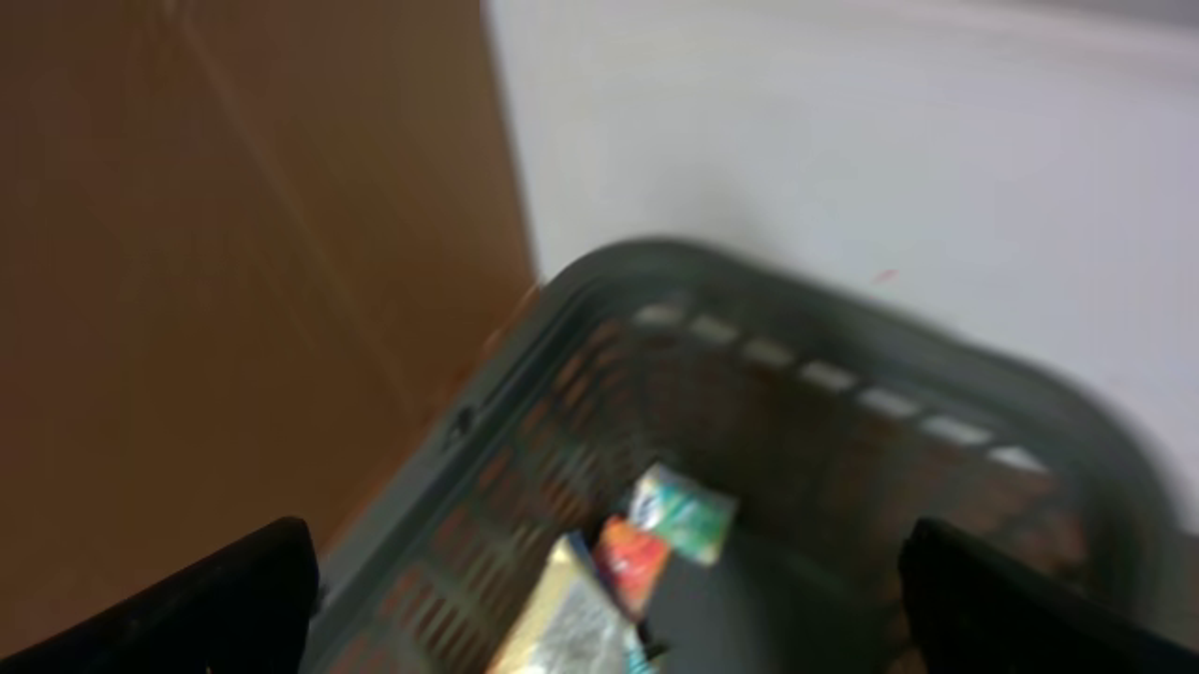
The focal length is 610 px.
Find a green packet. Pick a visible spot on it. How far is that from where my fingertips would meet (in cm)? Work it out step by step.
Where the fingertips would meet: at (597, 553), depth: about 9.5 cm
Green packet: at (680, 512), depth: about 46.7 cm
Ahead = object depth - fingertip depth = 46.7 - 9.5 = 37.2 cm
Right of the fingertips: about 6.0 cm
Down from the fingertips: about 10.0 cm
Distance = sqrt(ahead^2 + right^2 + down^2) = sqrt(37.2^2 + 6.0^2 + 10.0^2) = 39.0 cm
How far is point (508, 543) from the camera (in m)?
0.37
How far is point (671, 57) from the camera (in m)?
0.43
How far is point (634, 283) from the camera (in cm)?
35.0
